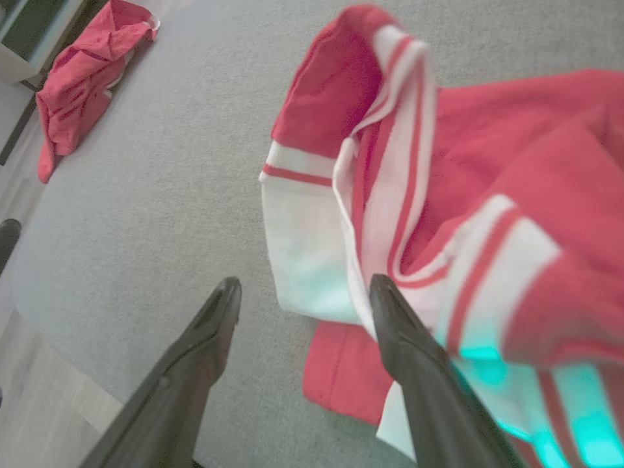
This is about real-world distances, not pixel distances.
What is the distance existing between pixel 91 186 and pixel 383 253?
41.3cm

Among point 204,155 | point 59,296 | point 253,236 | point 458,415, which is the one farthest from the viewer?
point 59,296

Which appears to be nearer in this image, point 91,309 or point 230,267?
point 230,267

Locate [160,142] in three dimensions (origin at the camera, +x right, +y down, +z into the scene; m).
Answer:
(-0.163, -0.099, 0.346)

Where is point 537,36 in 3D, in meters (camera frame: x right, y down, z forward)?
(0.128, -0.113, 0.190)

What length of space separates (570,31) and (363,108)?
149 millimetres

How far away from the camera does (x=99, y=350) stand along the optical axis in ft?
0.968

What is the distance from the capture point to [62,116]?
410 millimetres

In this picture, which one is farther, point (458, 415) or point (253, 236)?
point (253, 236)

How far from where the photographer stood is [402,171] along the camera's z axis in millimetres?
127

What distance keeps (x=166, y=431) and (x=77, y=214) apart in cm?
43.5

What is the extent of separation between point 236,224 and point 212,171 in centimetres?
6.6

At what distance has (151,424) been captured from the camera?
0.190 ft

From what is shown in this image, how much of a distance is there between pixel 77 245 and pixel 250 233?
0.889 ft

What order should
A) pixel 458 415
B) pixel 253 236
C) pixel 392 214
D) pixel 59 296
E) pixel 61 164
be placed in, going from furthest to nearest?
pixel 61 164
pixel 59 296
pixel 253 236
pixel 392 214
pixel 458 415

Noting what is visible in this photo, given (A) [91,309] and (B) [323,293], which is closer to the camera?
(B) [323,293]

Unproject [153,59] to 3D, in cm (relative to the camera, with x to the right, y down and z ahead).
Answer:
(-21.8, -24.0, 44.7)

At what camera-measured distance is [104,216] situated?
1.168ft

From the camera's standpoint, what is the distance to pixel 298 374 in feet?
0.626

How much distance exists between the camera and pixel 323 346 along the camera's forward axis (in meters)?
0.170

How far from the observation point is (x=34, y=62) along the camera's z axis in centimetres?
153.7

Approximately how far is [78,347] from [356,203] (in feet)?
1.127

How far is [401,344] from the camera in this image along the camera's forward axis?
0.079 meters
